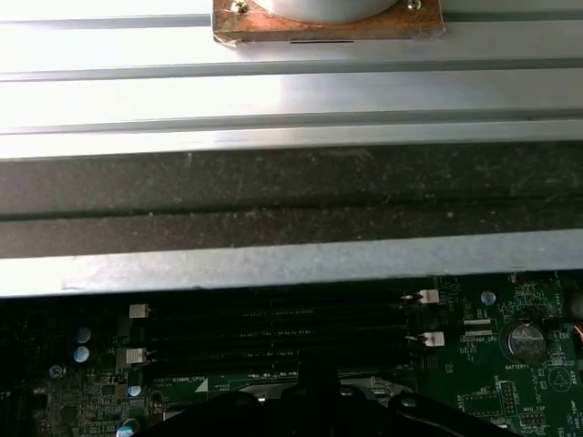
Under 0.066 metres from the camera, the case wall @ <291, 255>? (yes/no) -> yes
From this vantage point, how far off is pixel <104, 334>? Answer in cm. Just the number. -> 19
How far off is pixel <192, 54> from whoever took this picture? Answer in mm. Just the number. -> 242
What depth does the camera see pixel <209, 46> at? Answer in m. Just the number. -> 0.24
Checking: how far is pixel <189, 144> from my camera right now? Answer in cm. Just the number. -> 23
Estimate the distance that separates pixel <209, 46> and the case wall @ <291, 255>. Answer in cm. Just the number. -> 24
